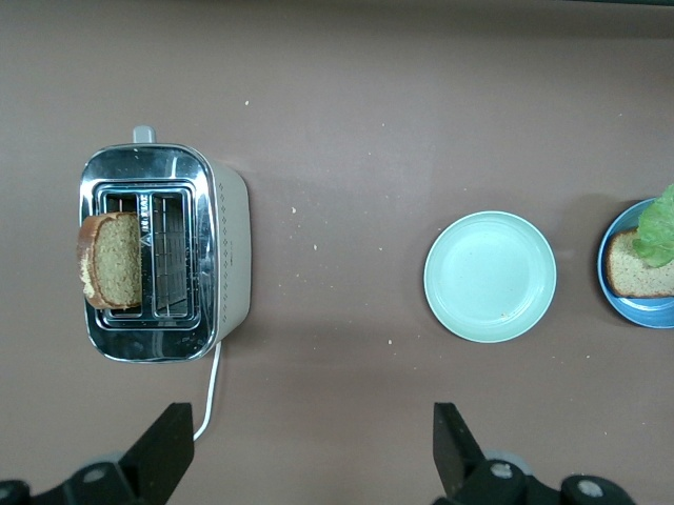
Question: How far forward until the jaws are level with the slice at <108, 241>?
Answer: Estimated 26.6 cm.

Question: How far forward until the jaws are level with the toaster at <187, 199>?
Answer: Estimated 29.3 cm.

Question: Is the toaster on the left or right of the gripper as seen in the photo?
Answer: Left, as far as I can tell.

Question: In the wrist cam, what up/down offset separates the end effector's pointing axis from the slice at <108, 241>?
Answer: The slice at <108, 241> is 5.5 cm up.

Question: How far do I need to slide sideways to line up with the slice at <108, 241>?
Answer: 23.3 cm left, roughly.

Question: In the gripper's frame, where vertically is the toaster compared with the gripper's line of pointing?
Answer: Move 10.0 cm up.

